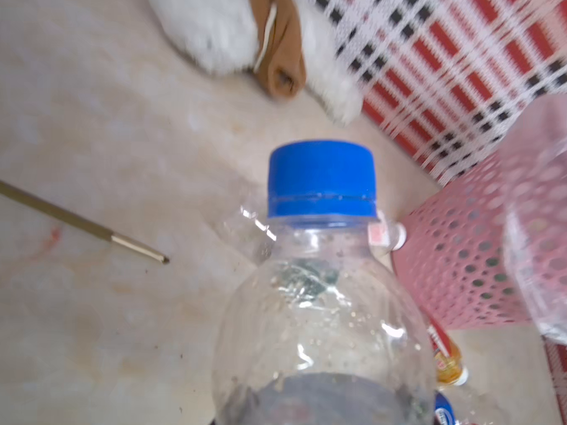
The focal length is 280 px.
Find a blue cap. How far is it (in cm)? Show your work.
Location: (320, 173)
Endpoints: (322, 140), (322, 215)
Span in the image = 215 − 140 = 75 px
Physical span ≈ 1.9 cm
Distance = focal length × physical span ÷ span in the image = 280 × 1.9 ÷ 75 = 7.1 cm
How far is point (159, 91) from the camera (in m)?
0.305
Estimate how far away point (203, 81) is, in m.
0.346
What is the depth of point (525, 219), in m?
0.292
